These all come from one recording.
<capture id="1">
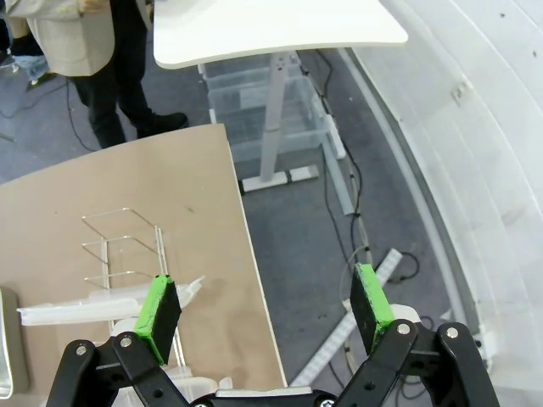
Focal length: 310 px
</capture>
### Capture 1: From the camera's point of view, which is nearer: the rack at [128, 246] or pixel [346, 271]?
the rack at [128, 246]

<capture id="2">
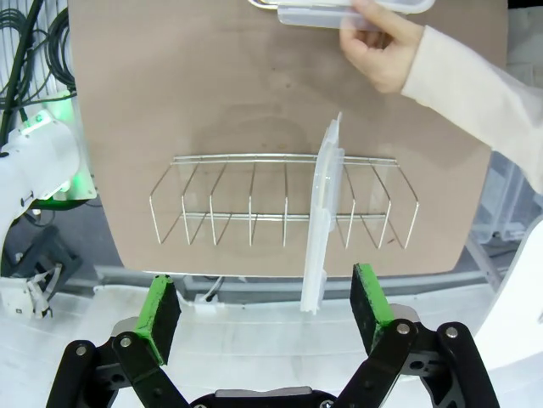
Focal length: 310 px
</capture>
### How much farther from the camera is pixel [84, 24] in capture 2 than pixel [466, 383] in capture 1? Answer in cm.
25 cm

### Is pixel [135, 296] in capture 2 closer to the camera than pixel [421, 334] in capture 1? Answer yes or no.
no

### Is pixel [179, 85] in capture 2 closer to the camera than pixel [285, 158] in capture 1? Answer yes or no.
yes

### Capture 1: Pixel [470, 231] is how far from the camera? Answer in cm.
123 cm

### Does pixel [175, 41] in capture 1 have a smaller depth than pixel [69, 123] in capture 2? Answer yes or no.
no

